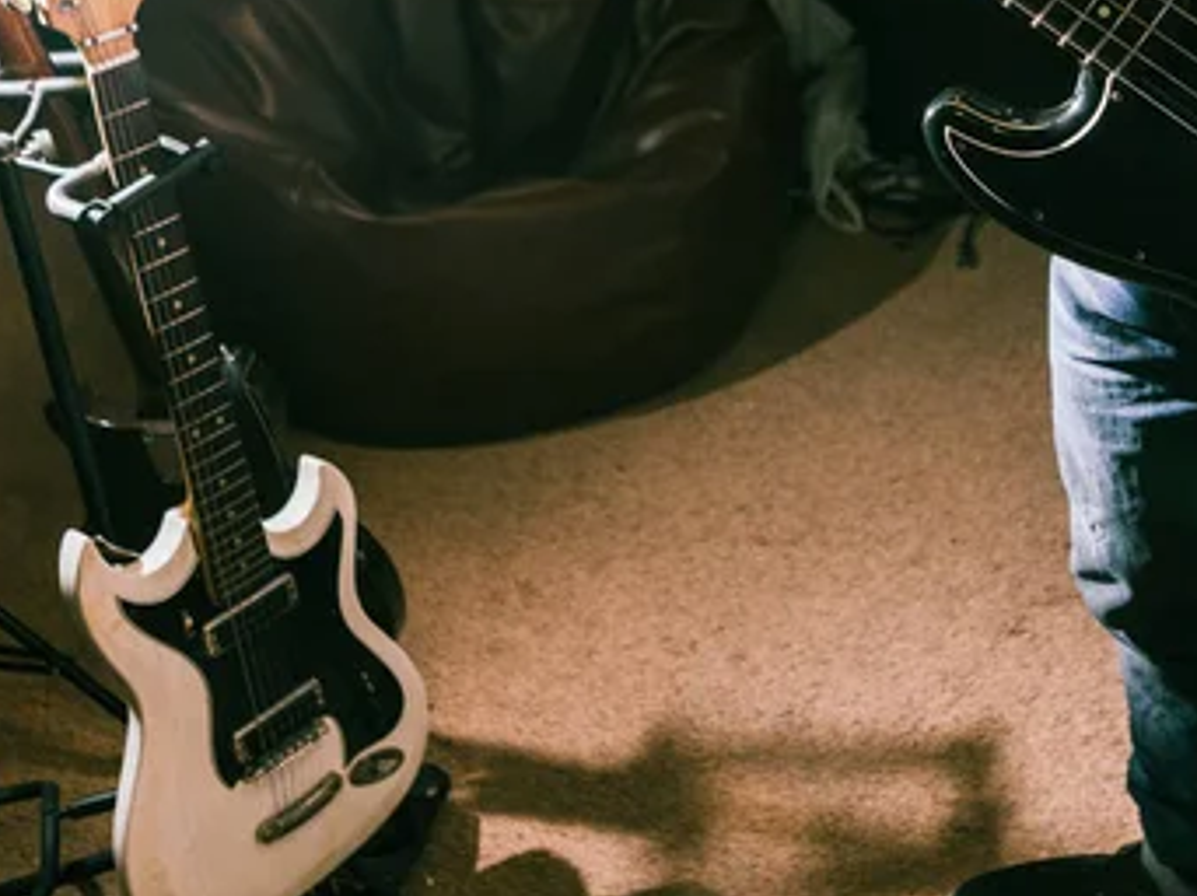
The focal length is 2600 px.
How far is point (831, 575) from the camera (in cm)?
273.7
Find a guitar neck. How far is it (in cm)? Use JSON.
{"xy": [180, 334], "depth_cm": 216.8}
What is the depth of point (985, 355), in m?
3.15
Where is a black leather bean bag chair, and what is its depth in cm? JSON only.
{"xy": [463, 110], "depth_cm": 328.8}
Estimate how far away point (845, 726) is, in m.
2.53
